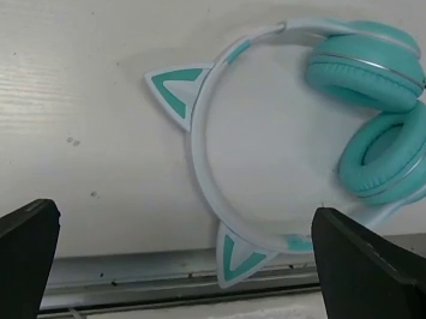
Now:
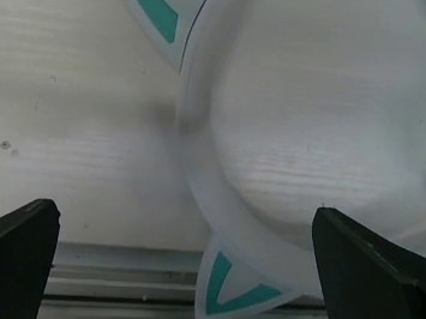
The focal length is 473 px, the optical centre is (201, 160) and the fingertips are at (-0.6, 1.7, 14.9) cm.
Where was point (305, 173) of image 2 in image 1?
[261, 183]
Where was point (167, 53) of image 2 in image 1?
[181, 124]
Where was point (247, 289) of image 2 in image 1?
[246, 257]
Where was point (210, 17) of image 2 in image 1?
[202, 102]
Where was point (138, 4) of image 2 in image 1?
[166, 102]
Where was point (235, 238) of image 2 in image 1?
[234, 223]
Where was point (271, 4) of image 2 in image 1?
[226, 96]
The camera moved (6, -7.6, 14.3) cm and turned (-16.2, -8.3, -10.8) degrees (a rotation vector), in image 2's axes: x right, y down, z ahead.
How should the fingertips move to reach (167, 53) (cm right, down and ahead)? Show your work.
Same point in image 1: (181, 124)
Lens distortion: small
Corrected for the turn = (181, 124) rotated by (16.2, 8.3, 10.8) degrees = (272, -14)
Parallax in x = 272 − 167 = 105 px
Pixels from centre = 272 − 201 = 71 px
Depth = (focal length × move right − pixels from centre × move ahead) ÷ parallax = (473 × 6 − 71 × 14.3) ÷ 105 = (2838 − 1015.3) ÷ 105 = 1822.7 ÷ 105 = 17.4 cm
Right of the camera = (x − centre x) × depth ÷ focal length = (167 − 201) × 17.4 ÷ 473 = -1.3 cm
Down from the camera = (y − centre y) × depth ÷ focal length = (53 − 160) × 17.4 ÷ 473 = -3.9 cm
From the fingertips = (right, down, depth) − fingertips = (-1.3, -3.9, 17.4) − (-0.6, 1.7, 14.9) = (-0.7, -5.6, 2.5) cm
Would the fingertips close on that exact spot? no
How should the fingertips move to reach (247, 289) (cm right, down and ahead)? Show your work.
Same point in image 1: (246, 257)
Lens distortion: small
Corrected for the turn = (246, 257) rotated by (16.2, 8.3, 10.8) degrees = (308, 136)
Parallax in y = 136 − 289 = -153 px
Pixels from centre = 136 − 160 = -24 px
Depth = (focal length × move down − pixels from centre × move ahead) ÷ parallax = (473 × (-7.6) − (-24) × 14.3) ÷ (-153) = (-3594.8 − (-343.2)) ÷ (-153) = -3251.6 ÷ (-153) = 21.3 cm
Right of the camera = (x − centre x) × depth ÷ focal length = (247 − 201) × 21.3 ÷ 473 = 2.1 cm
Down from the camera = (y − centre y) × depth ÷ focal length = (289 − 160) × 21.3 ÷ 473 = 5.8 cm
From the fingertips = (right, down, depth) − fingertips = (2.1, 5.8, 21.3) − (-0.6, 1.7, 14.9) = (2.7, 4.1, 6.4) cm
Would the fingertips close on that exact spot? no
